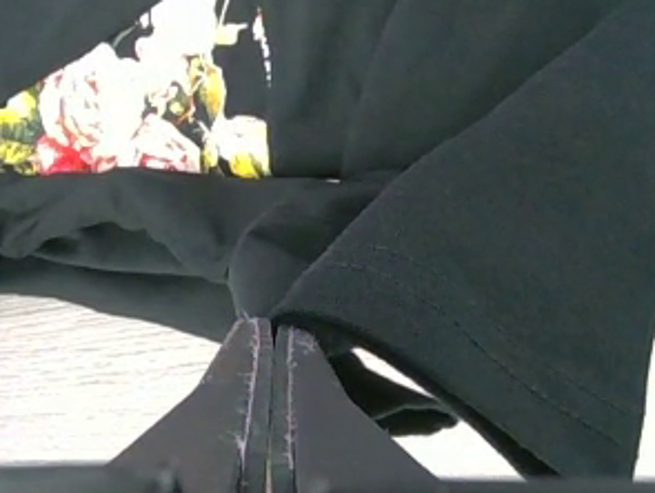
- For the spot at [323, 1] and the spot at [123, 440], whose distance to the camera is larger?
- The spot at [123, 440].
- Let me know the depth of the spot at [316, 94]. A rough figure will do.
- 37 cm.
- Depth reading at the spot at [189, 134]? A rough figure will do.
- 41 cm.
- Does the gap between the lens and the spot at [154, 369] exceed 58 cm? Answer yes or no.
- No.
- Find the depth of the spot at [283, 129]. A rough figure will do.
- 38 cm.
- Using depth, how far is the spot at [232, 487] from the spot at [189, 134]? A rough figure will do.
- 35 cm.
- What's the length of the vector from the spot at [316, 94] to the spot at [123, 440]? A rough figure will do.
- 22 cm.
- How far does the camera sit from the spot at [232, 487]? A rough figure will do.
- 8 cm.
